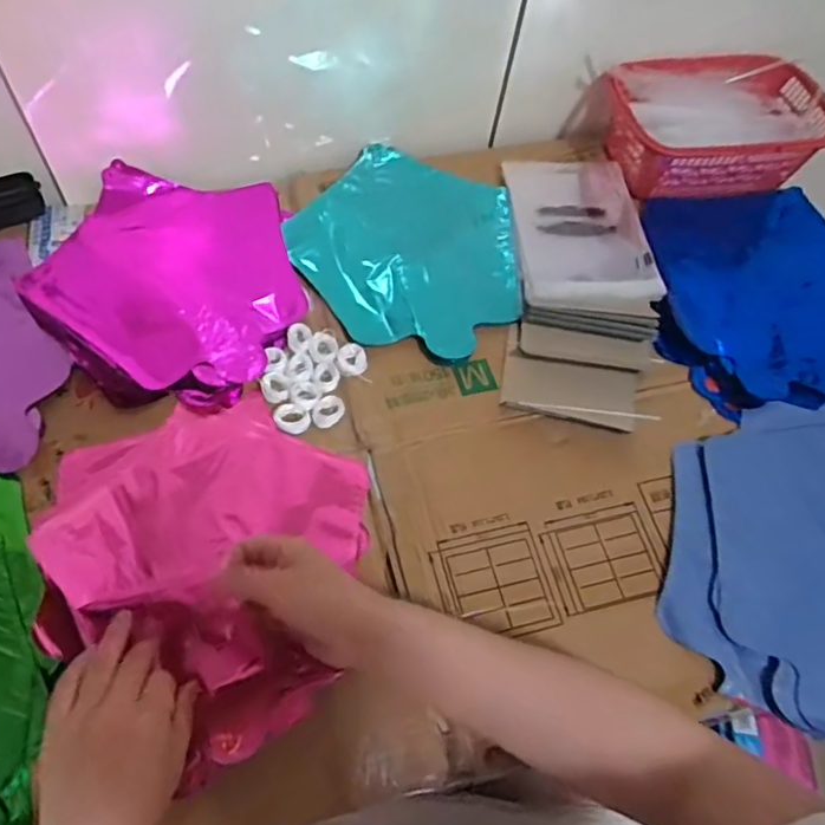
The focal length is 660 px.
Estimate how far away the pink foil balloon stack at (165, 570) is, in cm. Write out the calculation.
Edges: (183, 406), (185, 790)
Actual size ≈ 27.3 cm
Apparent size = √((185 - 183)² + (790 - 406)²) = 384 px
Distance from the camera = focal length · actual size / apparent size = 660 · 27.3 / 384 = 46.9 cm
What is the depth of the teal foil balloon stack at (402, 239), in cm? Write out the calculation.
Edges: (287, 252), (517, 252)
Actual size ≈ 21.8 cm
Apparent size = 517 - 287 = 230 px
Distance from the camera = focal length · actual size / apparent size = 660 · 21.8 / 230 = 62.6 cm
